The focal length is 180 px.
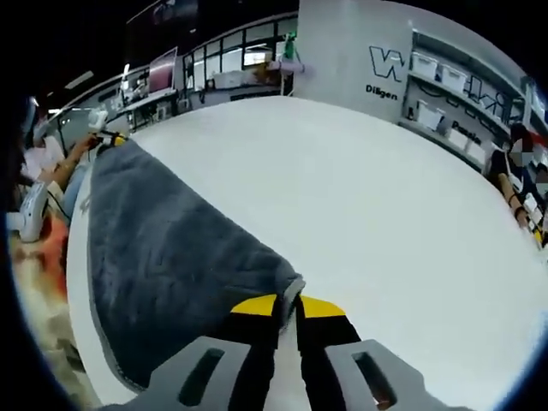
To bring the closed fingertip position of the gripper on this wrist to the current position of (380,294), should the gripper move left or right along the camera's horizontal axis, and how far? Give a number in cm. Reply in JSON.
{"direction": "right", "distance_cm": 7.0}

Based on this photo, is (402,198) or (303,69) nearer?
(402,198)

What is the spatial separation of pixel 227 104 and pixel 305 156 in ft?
2.374

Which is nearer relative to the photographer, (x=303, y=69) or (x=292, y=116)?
(x=292, y=116)

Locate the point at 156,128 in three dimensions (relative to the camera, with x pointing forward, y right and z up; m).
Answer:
(0.511, -0.491, 0.328)

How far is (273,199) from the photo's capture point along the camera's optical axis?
21.1 centimetres

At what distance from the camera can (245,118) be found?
51.0 centimetres

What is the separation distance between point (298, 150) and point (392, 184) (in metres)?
0.180

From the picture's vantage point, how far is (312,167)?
0.276 metres

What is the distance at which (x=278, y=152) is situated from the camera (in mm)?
310

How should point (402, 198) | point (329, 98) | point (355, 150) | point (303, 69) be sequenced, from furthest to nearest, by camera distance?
point (329, 98)
point (303, 69)
point (355, 150)
point (402, 198)

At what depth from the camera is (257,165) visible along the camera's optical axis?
0.271 meters

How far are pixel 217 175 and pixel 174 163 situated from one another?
112 mm

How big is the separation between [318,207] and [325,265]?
2.98 inches

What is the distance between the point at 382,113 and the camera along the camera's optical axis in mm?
1951

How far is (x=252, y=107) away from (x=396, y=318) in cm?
81.9

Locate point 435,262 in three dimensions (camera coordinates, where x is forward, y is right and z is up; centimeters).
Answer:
(14.8, 17.2, -5.5)

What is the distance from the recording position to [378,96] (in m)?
1.839

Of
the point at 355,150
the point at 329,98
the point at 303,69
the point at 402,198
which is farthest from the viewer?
the point at 329,98

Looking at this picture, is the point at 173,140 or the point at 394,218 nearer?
the point at 394,218

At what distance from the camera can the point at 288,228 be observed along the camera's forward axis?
0.590 ft

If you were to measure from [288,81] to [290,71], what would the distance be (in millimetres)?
428

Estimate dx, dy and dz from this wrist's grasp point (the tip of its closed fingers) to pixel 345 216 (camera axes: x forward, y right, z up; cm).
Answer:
(6.9, 5.8, 5.3)

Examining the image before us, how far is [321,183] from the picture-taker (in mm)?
243

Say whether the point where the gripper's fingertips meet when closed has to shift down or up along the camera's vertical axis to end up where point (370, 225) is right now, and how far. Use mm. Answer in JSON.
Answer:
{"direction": "up", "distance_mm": 43}

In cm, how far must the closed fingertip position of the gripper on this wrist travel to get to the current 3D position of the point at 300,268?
2.2

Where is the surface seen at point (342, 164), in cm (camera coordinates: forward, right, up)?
(29.3, 10.1, 8.5)
